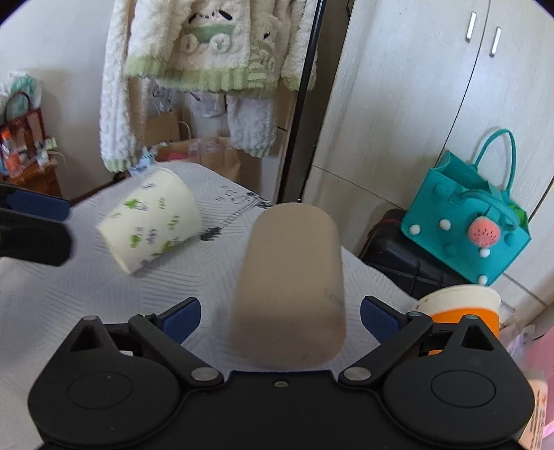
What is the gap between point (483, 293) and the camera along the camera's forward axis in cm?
14.8

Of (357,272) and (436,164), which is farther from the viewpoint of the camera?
(436,164)

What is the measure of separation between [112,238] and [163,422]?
0.174m

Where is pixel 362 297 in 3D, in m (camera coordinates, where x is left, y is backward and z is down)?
(-0.080, -0.236, 0.053)

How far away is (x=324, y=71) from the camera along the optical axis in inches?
31.17

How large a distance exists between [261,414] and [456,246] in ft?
2.028

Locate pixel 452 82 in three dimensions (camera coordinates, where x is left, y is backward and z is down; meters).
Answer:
(-0.442, -0.451, -0.407)

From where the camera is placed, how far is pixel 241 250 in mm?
250

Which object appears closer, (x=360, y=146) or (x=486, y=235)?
(x=486, y=235)

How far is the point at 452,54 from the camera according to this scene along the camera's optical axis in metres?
0.405

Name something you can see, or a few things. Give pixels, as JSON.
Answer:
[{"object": "tan paper cup", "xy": [290, 277]}]

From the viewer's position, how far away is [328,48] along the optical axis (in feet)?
2.379

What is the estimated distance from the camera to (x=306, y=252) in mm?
148

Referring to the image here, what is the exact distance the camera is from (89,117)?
0.918 m

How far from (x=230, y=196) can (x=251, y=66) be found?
372 millimetres

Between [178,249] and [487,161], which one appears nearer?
[178,249]

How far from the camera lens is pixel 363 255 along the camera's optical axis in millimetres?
678

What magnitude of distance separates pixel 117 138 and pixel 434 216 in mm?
918
